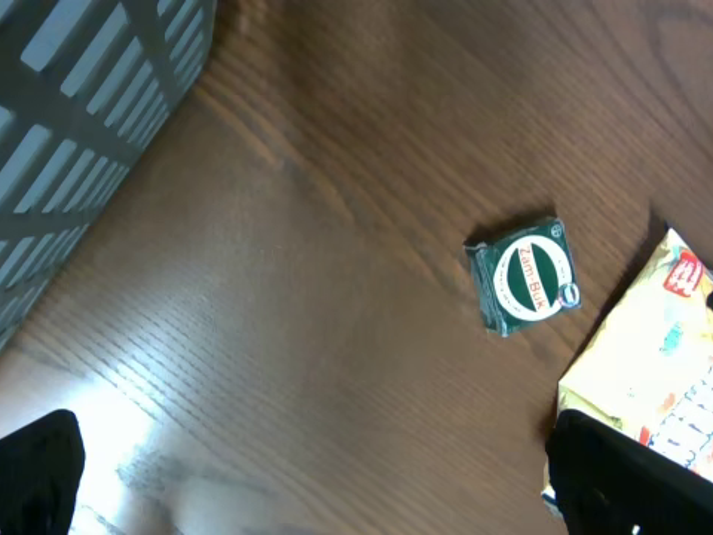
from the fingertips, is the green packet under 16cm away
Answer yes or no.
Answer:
no
